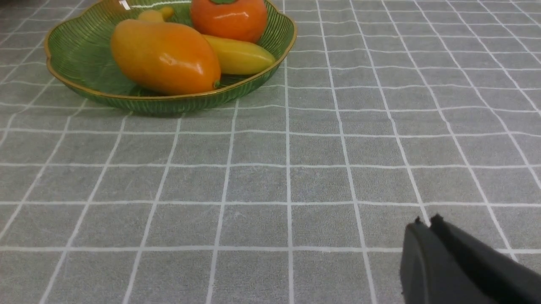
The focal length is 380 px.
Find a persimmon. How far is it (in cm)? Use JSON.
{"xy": [230, 19], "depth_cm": 39.9}
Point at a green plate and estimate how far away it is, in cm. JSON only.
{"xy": [84, 63], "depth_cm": 40.1}
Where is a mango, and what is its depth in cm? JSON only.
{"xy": [165, 57], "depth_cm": 33.1}
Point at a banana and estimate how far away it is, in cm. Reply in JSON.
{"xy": [238, 55], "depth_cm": 38.0}
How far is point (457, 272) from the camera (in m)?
0.085
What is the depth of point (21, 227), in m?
0.261
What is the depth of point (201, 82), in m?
0.340
